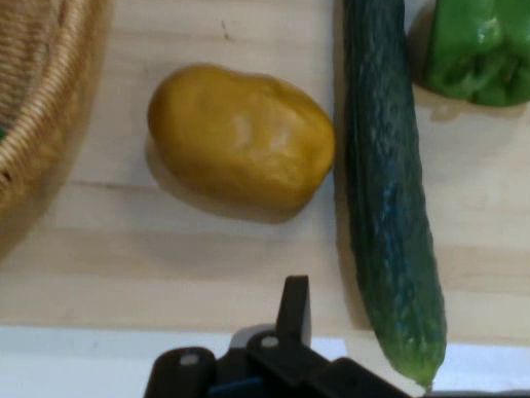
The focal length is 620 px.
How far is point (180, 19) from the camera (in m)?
0.359
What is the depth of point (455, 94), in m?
0.338
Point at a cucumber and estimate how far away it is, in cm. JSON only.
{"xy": [391, 242], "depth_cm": 28.0}
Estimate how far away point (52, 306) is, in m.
0.300
